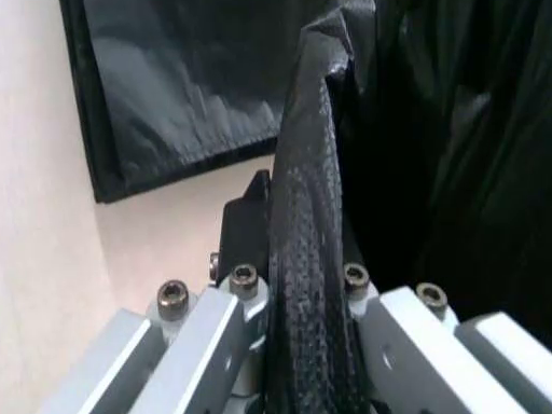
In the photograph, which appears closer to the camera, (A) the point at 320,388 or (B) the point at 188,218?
(A) the point at 320,388

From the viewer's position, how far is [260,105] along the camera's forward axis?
33.7cm

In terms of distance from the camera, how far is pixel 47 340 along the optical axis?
0.929ft

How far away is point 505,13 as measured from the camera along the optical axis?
0.17 m

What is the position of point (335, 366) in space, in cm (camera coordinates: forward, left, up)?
(8.0, -1.3, -2.7)

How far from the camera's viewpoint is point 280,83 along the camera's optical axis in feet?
1.14

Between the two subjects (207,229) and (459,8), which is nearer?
(459,8)

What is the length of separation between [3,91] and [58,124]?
4.0 cm

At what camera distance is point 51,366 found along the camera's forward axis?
28.8 cm

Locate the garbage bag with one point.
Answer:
(465,126)

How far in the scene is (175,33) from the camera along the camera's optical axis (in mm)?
278

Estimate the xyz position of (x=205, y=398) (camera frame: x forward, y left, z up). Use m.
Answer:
(0.065, 0.013, -0.027)

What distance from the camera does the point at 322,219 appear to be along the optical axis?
9.4 cm

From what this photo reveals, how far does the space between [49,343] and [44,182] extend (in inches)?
4.11

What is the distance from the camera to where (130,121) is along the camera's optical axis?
0.25 meters

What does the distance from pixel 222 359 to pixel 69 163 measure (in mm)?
263

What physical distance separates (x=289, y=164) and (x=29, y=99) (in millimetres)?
247

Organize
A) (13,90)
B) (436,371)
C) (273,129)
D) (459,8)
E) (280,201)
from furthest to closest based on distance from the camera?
(273,129)
(13,90)
(459,8)
(280,201)
(436,371)
